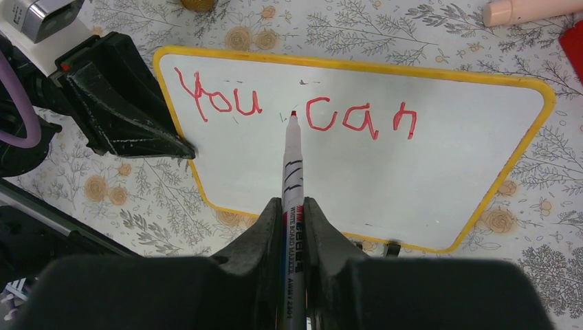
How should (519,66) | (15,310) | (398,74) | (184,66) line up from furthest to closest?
(15,310) > (519,66) > (184,66) > (398,74)

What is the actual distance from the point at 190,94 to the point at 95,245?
0.320m

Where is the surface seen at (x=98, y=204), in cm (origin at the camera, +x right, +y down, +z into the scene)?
(-29.1, 5.4, 43.8)

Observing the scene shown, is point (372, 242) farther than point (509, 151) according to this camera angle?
Yes

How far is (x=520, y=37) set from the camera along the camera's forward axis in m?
0.350

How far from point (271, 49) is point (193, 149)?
0.617 feet

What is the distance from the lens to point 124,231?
1.403ft

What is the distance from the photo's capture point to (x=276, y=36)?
1.326ft

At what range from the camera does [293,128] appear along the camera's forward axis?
0.163 m

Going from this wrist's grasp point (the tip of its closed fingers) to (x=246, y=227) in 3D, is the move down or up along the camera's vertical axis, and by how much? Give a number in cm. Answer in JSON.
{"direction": "down", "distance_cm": 6.0}

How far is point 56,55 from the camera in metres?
0.242

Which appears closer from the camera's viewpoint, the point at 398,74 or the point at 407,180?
the point at 398,74

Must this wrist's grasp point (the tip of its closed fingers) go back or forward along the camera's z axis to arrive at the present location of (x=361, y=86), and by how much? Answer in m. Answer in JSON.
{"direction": "forward", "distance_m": 0.068}

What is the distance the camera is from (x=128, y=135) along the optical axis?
0.294 metres

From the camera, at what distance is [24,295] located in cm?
45.2

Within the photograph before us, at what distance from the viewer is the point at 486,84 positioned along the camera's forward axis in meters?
0.193

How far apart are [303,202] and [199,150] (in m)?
0.211

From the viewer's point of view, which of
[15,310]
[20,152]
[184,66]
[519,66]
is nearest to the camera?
[184,66]

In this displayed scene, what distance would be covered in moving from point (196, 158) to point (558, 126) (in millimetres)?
411

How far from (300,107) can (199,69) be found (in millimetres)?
89

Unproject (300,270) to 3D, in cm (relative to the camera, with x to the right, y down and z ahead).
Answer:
(0.2, 3.7, 10.7)

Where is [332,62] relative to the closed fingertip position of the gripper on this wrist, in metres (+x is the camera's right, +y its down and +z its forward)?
(0.028, -0.093, 0.062)

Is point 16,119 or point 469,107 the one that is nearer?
point 469,107

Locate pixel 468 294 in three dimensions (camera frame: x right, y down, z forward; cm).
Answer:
(1.8, 1.3, 3.1)

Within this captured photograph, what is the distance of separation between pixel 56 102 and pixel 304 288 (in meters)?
0.308

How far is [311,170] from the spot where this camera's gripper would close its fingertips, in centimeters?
14.4

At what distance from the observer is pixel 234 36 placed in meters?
0.415
